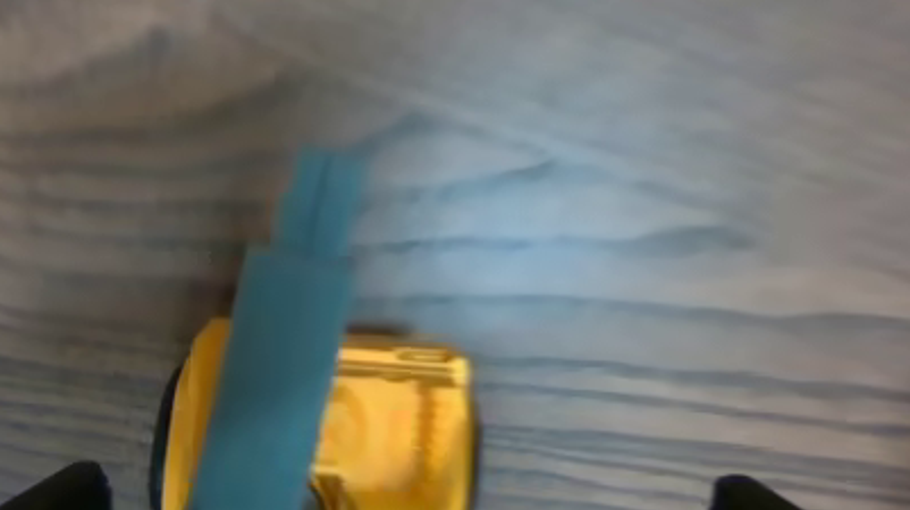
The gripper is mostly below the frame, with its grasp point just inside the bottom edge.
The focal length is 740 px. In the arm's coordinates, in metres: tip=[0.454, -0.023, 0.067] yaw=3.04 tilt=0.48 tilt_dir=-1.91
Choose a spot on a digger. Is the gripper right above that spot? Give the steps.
Digger: at (364, 488)
Going straight down, the gripper lands at: (393, 455)
Error right in the picture ≈ -0.004 m
Error up in the picture ≈ -0.005 m
Picture right, in the arm's axes = (cos(yaw), sin(yaw)) = (cos(3.04), sin(3.04)) = (-0.995, 0.101)
Picture up, in the arm's axes = (-sin(yaw), cos(yaw)) = (-0.101, -0.995)
Move = error right × picture right + error up × picture up = -0.004 × (-0.995, 0.101) + (-0.005) × (-0.101, -0.995) = (0.004, 0.005) m
New position = tip + move = (0.454, -0.023) + (0.004, 0.005) = (0.458, -0.018) m
Length of the move = √(0.004² + 0.005²) = 0.006 m
Lined up (within 0.02 m)? 0.006 < 0.02, so yes
